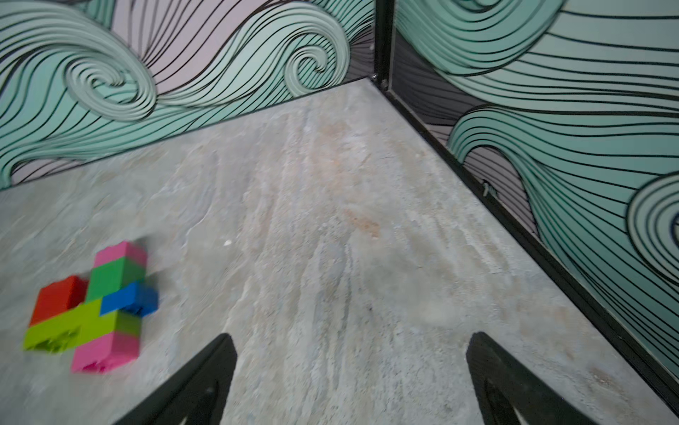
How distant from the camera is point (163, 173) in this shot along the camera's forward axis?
1.283ft

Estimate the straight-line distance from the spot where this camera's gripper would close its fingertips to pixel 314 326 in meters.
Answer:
0.168

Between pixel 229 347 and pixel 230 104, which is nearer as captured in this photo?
pixel 229 347

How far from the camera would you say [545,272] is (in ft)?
0.888

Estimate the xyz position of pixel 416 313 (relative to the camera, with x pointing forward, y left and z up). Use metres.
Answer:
(0.252, -0.075, -0.102)

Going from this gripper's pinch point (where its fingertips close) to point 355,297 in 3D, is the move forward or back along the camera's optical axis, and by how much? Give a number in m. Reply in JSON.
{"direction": "forward", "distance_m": 0.168}

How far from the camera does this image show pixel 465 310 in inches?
9.94

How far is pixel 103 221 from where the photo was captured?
0.337 meters

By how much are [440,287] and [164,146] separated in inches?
19.59

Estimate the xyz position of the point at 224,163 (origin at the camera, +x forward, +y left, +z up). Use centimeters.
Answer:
(39.8, 20.2, 7.2)

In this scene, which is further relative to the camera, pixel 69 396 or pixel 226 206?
pixel 226 206

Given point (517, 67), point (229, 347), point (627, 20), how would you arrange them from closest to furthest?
point (229, 347) < point (627, 20) < point (517, 67)

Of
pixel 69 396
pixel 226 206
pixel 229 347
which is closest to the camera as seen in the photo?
pixel 229 347

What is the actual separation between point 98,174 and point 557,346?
662mm

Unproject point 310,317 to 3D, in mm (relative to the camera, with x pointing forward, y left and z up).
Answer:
(254, 37, -106)

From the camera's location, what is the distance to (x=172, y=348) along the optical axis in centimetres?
24.1

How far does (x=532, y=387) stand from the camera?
0.066 m

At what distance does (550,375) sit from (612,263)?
0.136 metres

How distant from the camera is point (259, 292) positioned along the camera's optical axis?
0.889 feet

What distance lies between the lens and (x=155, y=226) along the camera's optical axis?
1.078 feet

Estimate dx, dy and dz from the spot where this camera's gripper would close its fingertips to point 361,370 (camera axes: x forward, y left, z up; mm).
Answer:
(130, -15, -90)

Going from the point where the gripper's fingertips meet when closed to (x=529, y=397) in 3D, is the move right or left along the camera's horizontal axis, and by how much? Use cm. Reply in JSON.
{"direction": "right", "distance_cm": 4.9}

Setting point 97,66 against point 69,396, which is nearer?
point 69,396

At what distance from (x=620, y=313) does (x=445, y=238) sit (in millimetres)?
191

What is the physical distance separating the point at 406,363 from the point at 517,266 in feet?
0.549

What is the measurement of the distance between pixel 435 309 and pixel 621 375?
0.165 metres

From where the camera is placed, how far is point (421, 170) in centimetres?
37.2
